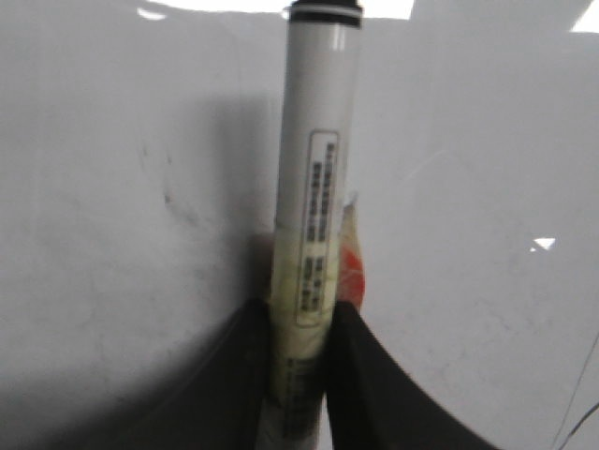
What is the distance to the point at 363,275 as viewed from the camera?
114mm

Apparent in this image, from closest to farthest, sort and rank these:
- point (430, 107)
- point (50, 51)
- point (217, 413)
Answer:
point (217, 413), point (50, 51), point (430, 107)

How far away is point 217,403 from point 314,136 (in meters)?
0.047

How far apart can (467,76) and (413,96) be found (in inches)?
0.66

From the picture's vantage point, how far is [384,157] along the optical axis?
0.391 feet

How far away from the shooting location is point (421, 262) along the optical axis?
0.124 meters

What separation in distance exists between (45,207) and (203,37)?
5.1 cm

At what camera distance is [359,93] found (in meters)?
0.116

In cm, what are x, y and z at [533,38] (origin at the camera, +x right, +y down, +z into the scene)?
(6.4, -4.6, 12.9)

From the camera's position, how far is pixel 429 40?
0.395ft

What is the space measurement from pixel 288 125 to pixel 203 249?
4.0 centimetres

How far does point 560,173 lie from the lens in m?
0.134

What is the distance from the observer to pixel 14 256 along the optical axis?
9.9 cm

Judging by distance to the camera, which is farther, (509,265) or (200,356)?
(509,265)

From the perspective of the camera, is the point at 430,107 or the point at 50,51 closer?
the point at 50,51

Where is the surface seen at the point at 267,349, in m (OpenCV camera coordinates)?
(-0.007, 0.029, 0.094)

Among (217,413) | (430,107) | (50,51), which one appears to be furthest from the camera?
(430,107)

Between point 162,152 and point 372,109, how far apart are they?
5.3cm

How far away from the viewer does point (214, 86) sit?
0.107m

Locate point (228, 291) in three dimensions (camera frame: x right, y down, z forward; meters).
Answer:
(-0.017, 0.020, 0.111)

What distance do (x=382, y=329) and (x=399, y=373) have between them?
39 millimetres

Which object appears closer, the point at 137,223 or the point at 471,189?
the point at 137,223

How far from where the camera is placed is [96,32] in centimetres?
10.0
